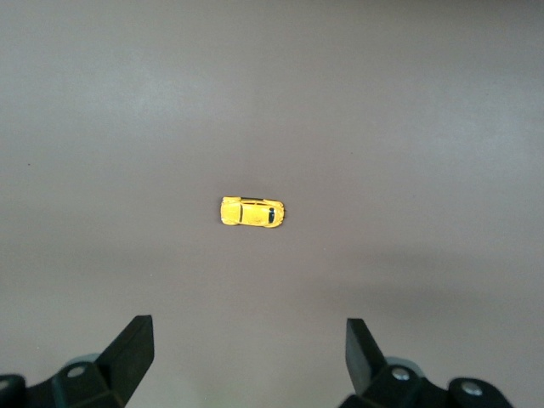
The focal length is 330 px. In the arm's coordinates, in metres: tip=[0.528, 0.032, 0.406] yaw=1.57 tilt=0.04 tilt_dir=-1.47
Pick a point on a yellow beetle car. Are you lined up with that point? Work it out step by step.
Yellow beetle car: at (265, 212)
Going straight down, the gripper lands at: (274, 213)
Offset right in the picture ≈ -0.014 m
Offset up in the picture ≈ 0.003 m
Picture right, in the arm's axes = (cos(yaw), sin(yaw)) = (cos(1.57), sin(1.57)) = (0.001, 1.000)
Picture up, in the arm's axes = (-sin(yaw), cos(yaw)) = (-1.000, 0.001)
Move = offset right · picture right + offset up · picture up = -0.014 · (0.001, 1.000) + 0.003 · (-1.000, 0.001) = (-0.003, -0.014) m
Target = tip + move = (0.528, 0.032) + (-0.003, -0.014) = (0.525, 0.018) m
Length of the move = √((-0.003)² + (-0.014)²) = 0.014 m
Lined up (within 0.02 m)? 0.014 < 0.02, so yes
